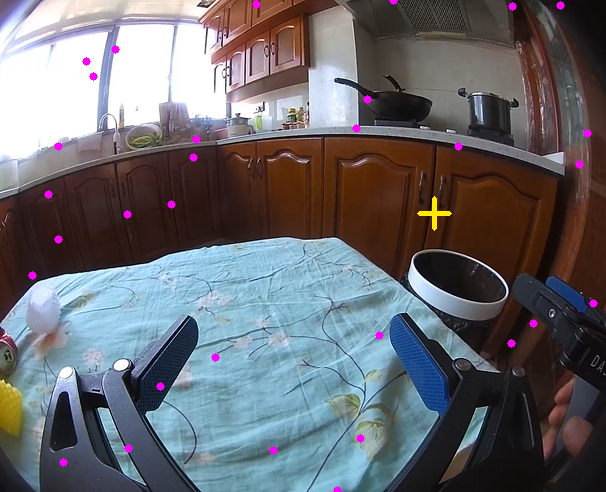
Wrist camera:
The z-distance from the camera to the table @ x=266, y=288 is 37 centimeters.
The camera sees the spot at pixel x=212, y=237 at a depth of 166 centimeters.
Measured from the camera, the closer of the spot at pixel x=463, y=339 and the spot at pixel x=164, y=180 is the spot at pixel x=463, y=339.
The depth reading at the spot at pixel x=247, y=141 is 123 centimeters.
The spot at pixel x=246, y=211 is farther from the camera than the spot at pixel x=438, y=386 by 137 centimeters.
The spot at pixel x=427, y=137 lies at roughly 58 centimeters from the camera.
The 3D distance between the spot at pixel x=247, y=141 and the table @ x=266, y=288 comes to 111 centimeters.
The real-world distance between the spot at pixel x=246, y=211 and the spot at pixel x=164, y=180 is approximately 58 centimeters.
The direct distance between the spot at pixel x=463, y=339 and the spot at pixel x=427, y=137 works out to 61 centimeters.
